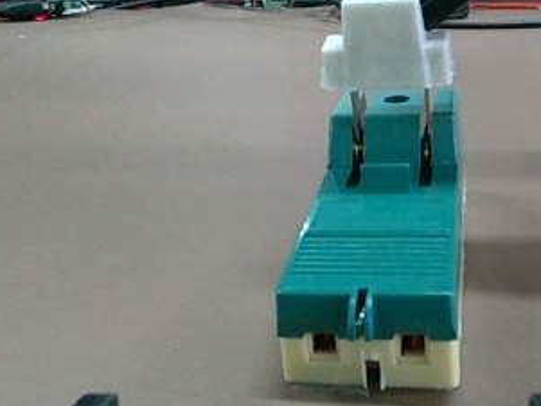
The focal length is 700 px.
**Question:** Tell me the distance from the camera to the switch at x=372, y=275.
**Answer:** 16.9 cm

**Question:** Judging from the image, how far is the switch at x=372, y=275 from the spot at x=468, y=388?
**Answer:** 3.8 cm

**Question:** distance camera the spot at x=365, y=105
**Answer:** 23.3 cm

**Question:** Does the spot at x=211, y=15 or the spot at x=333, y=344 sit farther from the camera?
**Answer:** the spot at x=211, y=15

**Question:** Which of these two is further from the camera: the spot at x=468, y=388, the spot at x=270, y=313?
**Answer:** the spot at x=270, y=313

